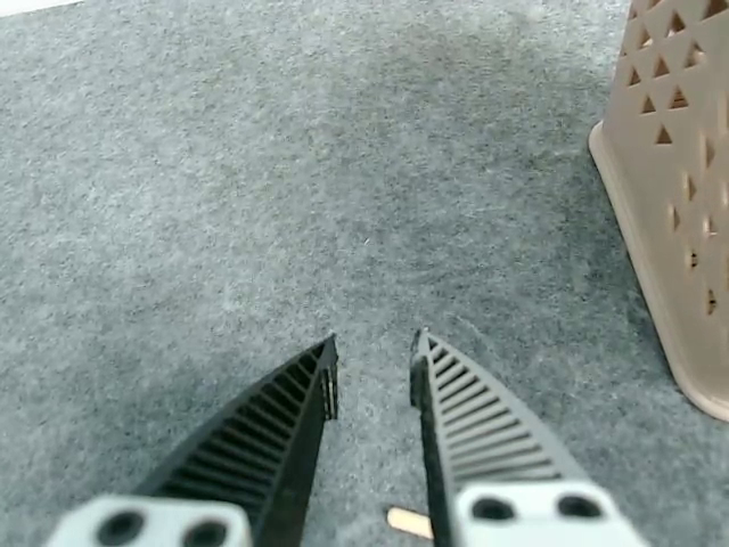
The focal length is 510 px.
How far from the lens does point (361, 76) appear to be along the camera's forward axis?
28.5 cm

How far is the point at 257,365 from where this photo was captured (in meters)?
0.202

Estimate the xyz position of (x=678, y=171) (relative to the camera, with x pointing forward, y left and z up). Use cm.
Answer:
(16.0, -9.8, 3.2)

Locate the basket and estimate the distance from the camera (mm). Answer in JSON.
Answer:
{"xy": [672, 205], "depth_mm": 167}

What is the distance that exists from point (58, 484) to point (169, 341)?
0.211ft

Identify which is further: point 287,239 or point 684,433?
point 287,239

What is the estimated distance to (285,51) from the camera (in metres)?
0.309

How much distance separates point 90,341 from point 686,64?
0.241m

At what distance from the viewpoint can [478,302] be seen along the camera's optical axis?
199 millimetres

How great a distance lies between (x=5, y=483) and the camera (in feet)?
0.640

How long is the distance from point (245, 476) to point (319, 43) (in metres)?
0.282

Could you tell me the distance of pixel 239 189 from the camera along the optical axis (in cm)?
25.5

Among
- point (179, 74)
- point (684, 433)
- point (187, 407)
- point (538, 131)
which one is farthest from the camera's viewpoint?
point (179, 74)

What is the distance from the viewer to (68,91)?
0.324 m

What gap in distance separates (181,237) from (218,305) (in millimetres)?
46

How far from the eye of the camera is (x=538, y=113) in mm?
248

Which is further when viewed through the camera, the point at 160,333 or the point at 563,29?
the point at 563,29

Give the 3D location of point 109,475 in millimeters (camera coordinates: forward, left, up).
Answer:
(189, 93, -74)
